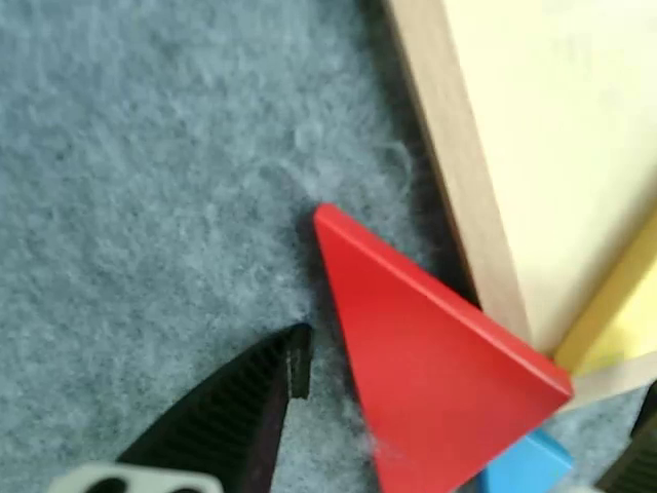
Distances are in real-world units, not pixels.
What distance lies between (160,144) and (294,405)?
0.072 m

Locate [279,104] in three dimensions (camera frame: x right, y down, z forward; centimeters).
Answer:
(-1.3, -3.0, 9.7)

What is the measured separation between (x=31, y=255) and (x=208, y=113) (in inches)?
2.07

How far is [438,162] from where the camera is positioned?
0.095m

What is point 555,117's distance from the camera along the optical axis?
0.322ft

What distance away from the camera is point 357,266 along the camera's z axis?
0.098 meters

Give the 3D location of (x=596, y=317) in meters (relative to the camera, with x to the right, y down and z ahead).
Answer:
(0.061, 0.017, 0.111)

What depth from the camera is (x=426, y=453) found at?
117mm

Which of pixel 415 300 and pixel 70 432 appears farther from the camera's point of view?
pixel 70 432

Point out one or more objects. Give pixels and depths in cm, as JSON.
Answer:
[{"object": "red triangle", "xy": [410, 328], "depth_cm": 10.3}, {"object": "tray", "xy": [452, 195], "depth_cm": 9.6}]

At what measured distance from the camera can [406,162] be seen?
102 millimetres

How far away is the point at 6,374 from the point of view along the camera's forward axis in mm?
115

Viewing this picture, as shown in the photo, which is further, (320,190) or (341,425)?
(341,425)

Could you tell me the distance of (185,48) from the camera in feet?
0.304

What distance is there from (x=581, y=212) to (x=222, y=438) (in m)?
0.090

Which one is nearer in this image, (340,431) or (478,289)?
(478,289)

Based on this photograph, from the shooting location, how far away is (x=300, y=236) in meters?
0.107
